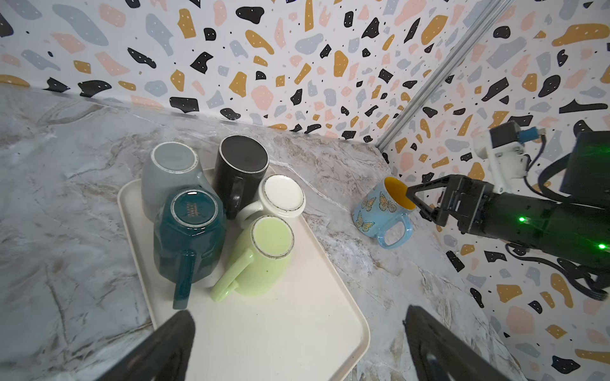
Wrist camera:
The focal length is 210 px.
Input: Which direction, right or left, would a robot push the light green mug @ [259, 258] to get it to the butterfly mug @ [386, 207]?
Output: right
Input: So to get the dark teal mug @ [191, 220] to the black mug @ [242, 159], are we moving it closer to the camera or farther from the camera?
Output: farther
Input: Is the light green mug @ [259, 258] wider than a width of 3cm? Reply YES or NO.
Output: YES
Input: In the camera view, which way is the black mug @ [242, 159] from the butterfly mug @ [386, 207]: left or right?
Output: left
Input: To end up at the light green mug @ [259, 258], does the butterfly mug @ [386, 207] have to move farther from the camera or closer to it?
Output: closer
